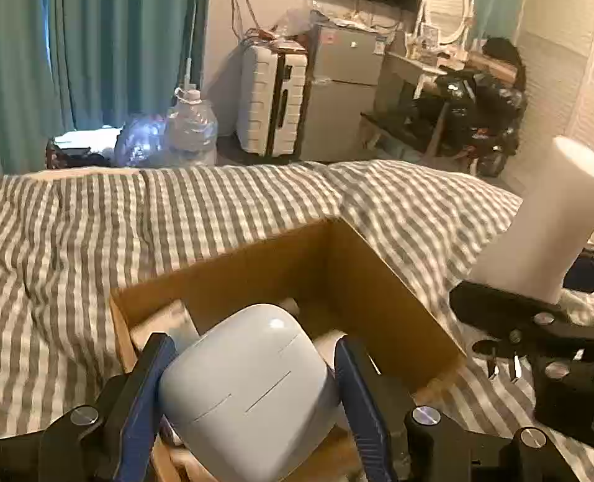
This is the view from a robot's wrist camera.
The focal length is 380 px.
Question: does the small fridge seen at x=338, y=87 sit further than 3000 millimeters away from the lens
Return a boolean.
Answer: False

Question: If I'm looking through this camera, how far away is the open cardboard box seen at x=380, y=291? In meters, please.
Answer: 0.319 meters.

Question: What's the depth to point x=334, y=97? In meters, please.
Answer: 1.981 meters.

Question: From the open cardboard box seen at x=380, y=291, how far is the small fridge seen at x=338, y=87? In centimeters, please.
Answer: 186.1 centimeters.

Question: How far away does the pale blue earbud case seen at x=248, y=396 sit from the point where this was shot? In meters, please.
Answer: 0.093 meters.

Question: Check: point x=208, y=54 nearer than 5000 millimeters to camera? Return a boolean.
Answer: True

